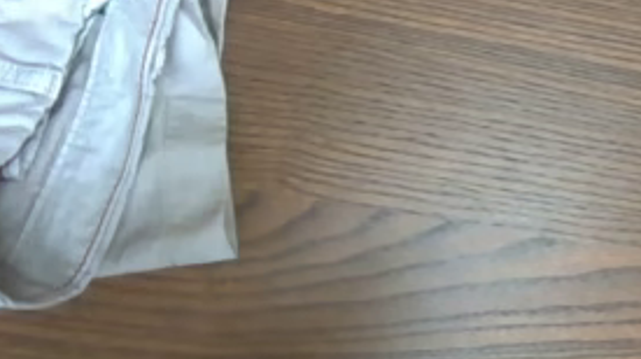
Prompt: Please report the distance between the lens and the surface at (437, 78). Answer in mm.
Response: 378

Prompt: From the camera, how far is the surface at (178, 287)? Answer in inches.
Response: 14.6

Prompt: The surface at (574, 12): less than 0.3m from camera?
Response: no

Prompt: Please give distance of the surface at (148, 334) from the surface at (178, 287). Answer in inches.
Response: 1.0

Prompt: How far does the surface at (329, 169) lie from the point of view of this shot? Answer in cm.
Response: 37.5

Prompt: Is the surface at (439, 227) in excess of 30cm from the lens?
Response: yes

